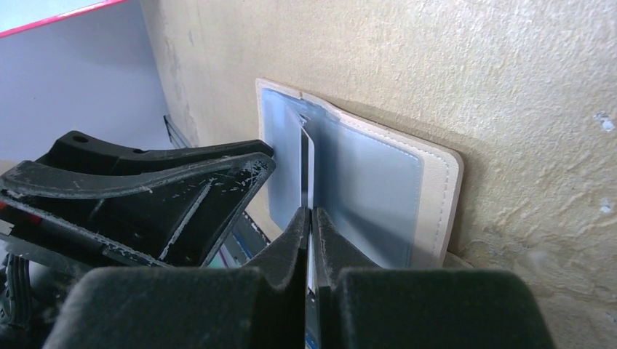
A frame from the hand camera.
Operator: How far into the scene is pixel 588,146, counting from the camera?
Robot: 7.1 cm
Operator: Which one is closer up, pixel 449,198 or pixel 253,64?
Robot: pixel 449,198
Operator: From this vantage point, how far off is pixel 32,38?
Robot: 53.8 cm
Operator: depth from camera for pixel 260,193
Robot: 29.2 cm
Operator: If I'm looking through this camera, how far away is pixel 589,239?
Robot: 7.6 cm
